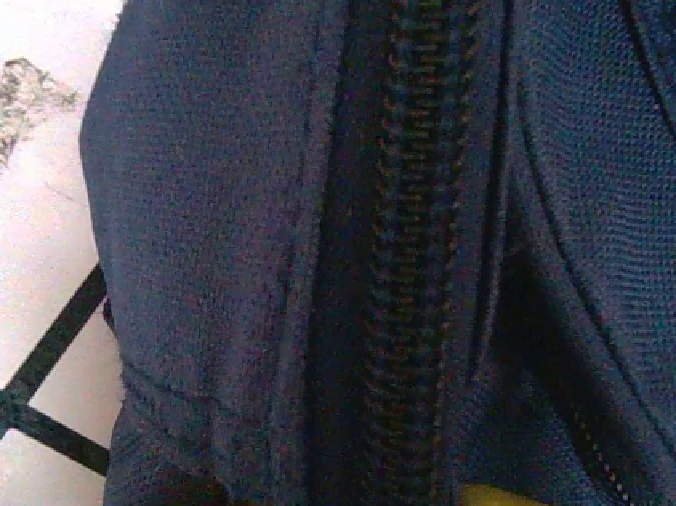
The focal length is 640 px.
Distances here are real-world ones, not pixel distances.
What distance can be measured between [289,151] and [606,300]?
6.9 centimetres

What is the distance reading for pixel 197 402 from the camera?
73 millimetres

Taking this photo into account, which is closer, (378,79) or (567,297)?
(378,79)

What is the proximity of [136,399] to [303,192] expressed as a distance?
0.115 feet

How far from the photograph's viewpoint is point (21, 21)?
0.305ft

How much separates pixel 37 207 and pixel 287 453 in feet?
0.180

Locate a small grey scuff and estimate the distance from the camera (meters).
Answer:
[12, 108], 0.093 meters

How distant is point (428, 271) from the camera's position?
0.212ft

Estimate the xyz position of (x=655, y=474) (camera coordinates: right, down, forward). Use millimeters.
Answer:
(58, 41, 112)

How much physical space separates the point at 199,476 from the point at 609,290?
0.249ft

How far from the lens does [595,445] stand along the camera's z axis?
112 millimetres

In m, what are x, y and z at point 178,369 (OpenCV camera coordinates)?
(-0.019, 0.014, 0.075)

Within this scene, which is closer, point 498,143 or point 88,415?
point 498,143

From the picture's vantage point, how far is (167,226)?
0.075 meters

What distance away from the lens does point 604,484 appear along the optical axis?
0.370 feet

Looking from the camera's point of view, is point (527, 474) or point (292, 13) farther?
point (527, 474)

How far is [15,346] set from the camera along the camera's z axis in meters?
0.094

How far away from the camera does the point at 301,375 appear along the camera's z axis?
67mm
